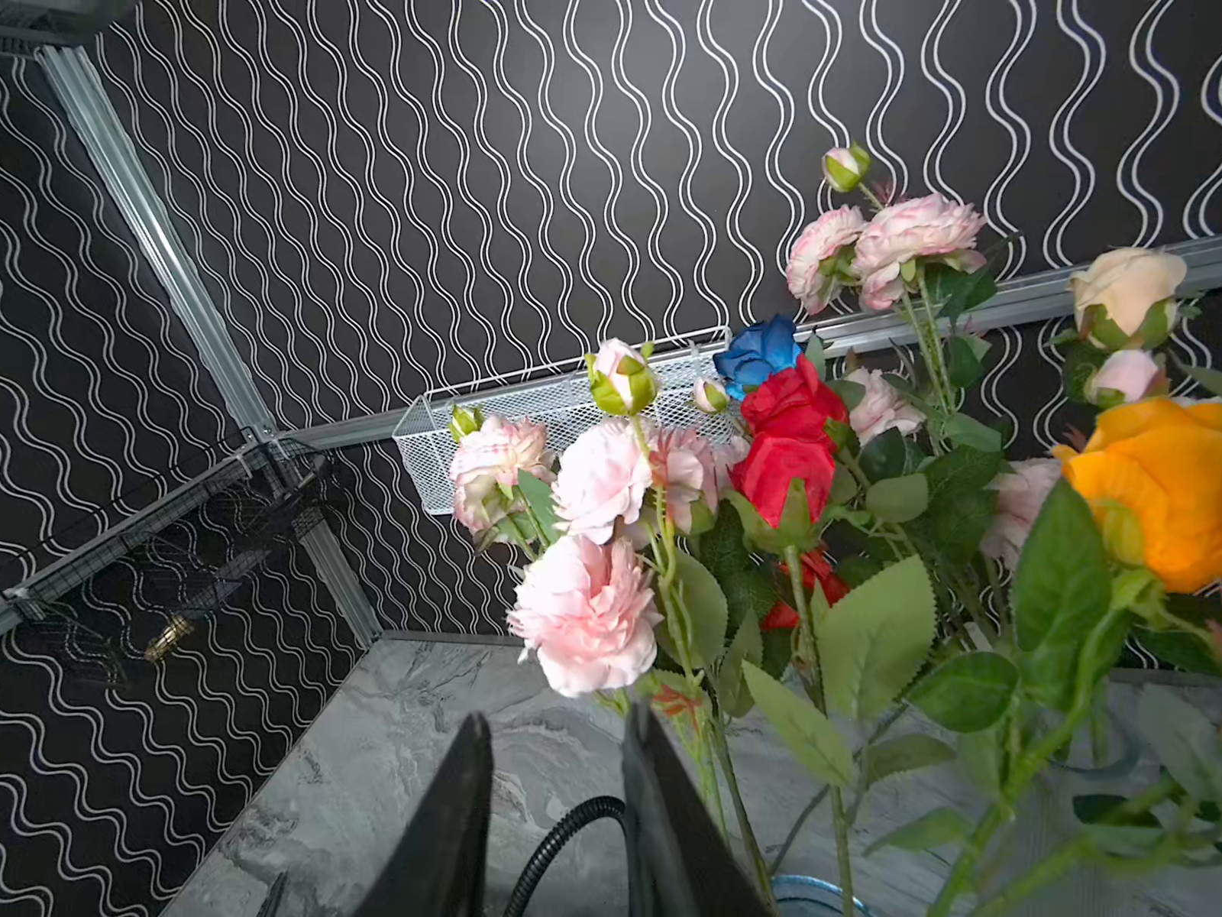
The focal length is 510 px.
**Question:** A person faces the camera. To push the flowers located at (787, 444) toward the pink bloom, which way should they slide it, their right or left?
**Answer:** right

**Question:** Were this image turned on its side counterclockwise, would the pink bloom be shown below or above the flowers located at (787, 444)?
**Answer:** below

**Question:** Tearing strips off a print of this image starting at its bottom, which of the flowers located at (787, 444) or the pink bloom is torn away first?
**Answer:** the pink bloom

